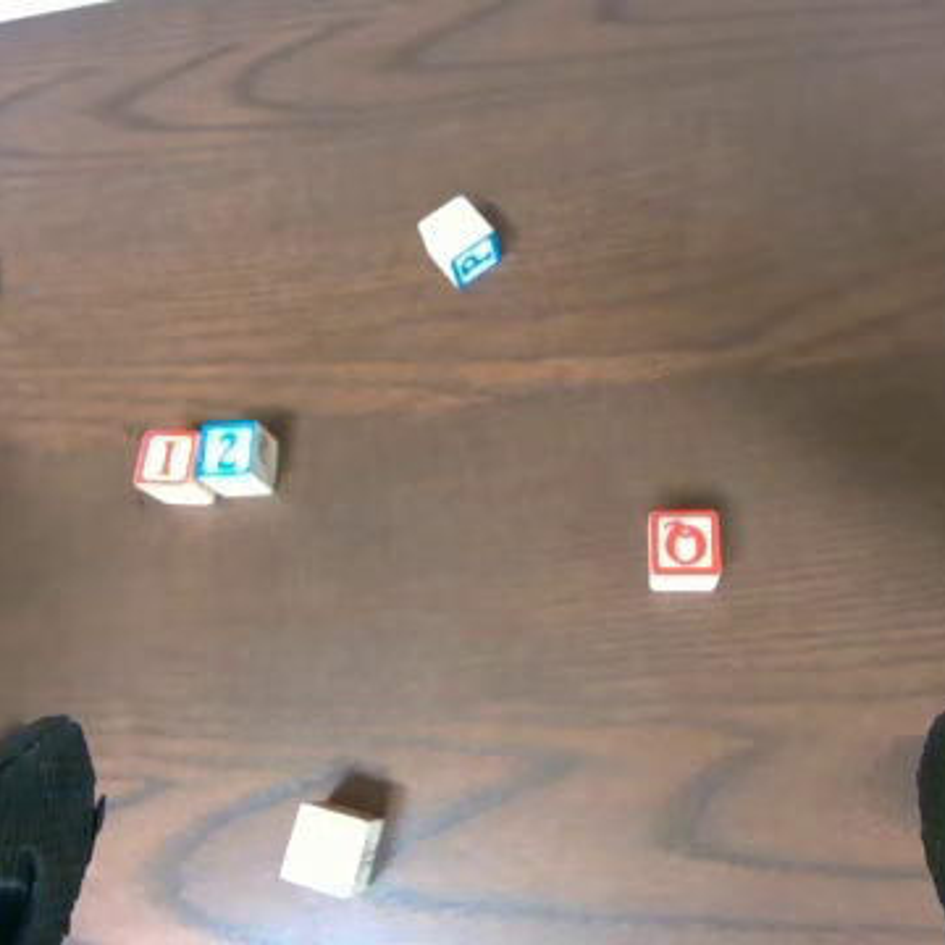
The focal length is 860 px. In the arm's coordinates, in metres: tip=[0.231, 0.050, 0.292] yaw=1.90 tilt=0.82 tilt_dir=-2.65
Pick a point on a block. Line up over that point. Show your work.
Block: pixel (334, 836)
Spot straight below the gripper: (612, 802)
Gap right in the image ≈ -0.115 m
Gap up in the image ≈ -0.015 m
Image right, in the arm's axes = (cos(yaw), sin(yaw)) = (cos(1.90), sin(1.90)) = (-0.323, 0.946)
Image up, in the arm's axes = (-sin(yaw), cos(yaw)) = (-0.946, -0.323)
Move = gap right × image right + gap up × image up = -0.115 × (-0.323, 0.946) + (-0.015) × (-0.946, -0.323) = (0.051, -0.104) m
Goal = tip + move = (0.231, 0.050) + (0.051, -0.104) = (0.282, -0.054) m
Distance to move = √(0.051² + (-0.104)²) = 0.116 m
Lined up to begin with (within 0.02 m)? 0.116 ≥ 0.02, so no
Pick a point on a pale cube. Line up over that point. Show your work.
Pale cube: pixel (458, 234)
Spot straight below the gripper: (612, 802)
Gap right in the image ≈ -0.067 m
Gap up in the image ≈ 0.279 m
Image right, in the arm's axes = (cos(yaw), sin(yaw)) = (cos(1.90), sin(1.90)) = (-0.323, 0.946)
Image up, in the arm's axes = (-sin(yaw), cos(yaw)) = (-0.946, -0.323)
Move = gap right × image right + gap up × image up = -0.067 × (-0.323, 0.946) + 0.279 × (-0.946, -0.323) = (-0.242, -0.153) m
Goal = tip + move = (0.231, 0.050) + (-0.242, -0.153) = (-0.011, -0.103) m
Distance to move = √((-0.242)² + (-0.153)²) = 0.286 m
Lined up to begin with (within 0.02 m)? 0.286 ≥ 0.02, so no
